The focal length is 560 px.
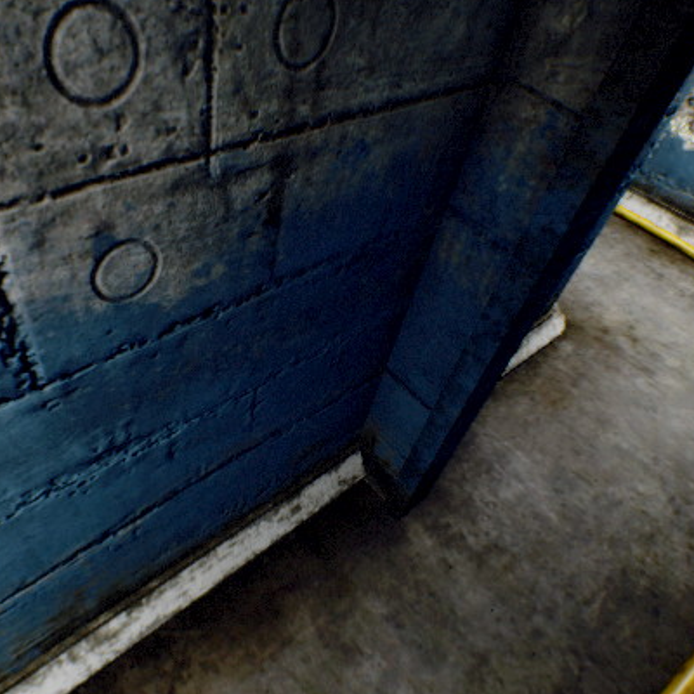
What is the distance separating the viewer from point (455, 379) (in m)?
1.70

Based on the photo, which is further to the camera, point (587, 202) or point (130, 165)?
point (587, 202)

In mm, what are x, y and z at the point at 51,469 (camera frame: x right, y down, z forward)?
(-584, 242, 1035)

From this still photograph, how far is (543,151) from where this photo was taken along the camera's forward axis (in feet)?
4.17

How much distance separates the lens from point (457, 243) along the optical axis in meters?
1.53

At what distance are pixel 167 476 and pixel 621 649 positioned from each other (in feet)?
5.90

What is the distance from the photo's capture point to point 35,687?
151 cm

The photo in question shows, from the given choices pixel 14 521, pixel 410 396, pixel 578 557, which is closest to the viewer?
pixel 14 521

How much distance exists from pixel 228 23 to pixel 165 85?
12cm

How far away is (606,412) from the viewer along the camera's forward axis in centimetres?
294

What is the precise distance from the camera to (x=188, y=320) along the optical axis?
1.05m

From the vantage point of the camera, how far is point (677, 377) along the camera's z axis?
10.6 feet

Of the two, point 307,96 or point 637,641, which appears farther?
point 637,641

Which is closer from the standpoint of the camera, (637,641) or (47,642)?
(47,642)

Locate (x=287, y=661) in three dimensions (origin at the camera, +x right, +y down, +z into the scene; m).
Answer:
(-0.21, 1.05, 1.81)

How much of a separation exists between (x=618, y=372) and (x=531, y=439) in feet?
2.69

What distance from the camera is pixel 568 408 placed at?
9.52 ft

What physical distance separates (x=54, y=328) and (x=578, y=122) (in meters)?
1.08

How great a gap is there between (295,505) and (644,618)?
1394 millimetres

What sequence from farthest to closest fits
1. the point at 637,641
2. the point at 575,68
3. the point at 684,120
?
the point at 684,120 → the point at 637,641 → the point at 575,68

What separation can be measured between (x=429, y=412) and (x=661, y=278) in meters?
2.81

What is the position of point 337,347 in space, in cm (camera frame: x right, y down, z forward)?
(-3, 1, 159)

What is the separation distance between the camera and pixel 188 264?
37.7 inches
